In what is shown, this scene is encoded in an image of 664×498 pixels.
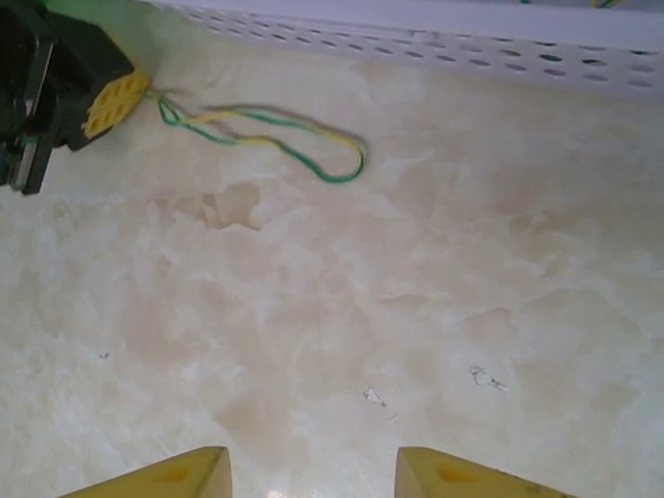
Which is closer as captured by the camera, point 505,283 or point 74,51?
point 505,283

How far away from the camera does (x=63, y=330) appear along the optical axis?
0.355 m

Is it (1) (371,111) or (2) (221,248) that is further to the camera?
(2) (221,248)

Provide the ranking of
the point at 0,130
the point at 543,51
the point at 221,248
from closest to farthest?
the point at 543,51 < the point at 0,130 < the point at 221,248

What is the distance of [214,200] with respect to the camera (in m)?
0.311

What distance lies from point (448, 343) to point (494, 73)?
0.389 ft

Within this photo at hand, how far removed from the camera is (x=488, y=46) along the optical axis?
0.208m

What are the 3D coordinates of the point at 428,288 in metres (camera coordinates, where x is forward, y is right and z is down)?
(0.250, 0.043, 0.018)

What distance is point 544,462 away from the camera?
219 millimetres

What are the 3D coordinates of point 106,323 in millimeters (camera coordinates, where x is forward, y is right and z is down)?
(338, -141, 47)

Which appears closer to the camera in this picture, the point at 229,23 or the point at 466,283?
the point at 466,283

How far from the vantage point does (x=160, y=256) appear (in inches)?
12.79

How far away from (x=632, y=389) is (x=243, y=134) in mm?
224

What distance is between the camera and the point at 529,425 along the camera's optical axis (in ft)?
0.734

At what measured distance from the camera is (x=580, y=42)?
0.156 meters

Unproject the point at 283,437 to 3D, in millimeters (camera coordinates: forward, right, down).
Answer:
(273, -25, 95)

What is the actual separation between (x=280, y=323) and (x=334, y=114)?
0.111 meters

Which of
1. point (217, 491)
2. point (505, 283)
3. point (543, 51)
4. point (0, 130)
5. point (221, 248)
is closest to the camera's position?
point (217, 491)

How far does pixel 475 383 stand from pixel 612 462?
0.057m

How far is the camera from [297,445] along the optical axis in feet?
0.881

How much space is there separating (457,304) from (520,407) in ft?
0.163

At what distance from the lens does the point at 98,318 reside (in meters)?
0.341
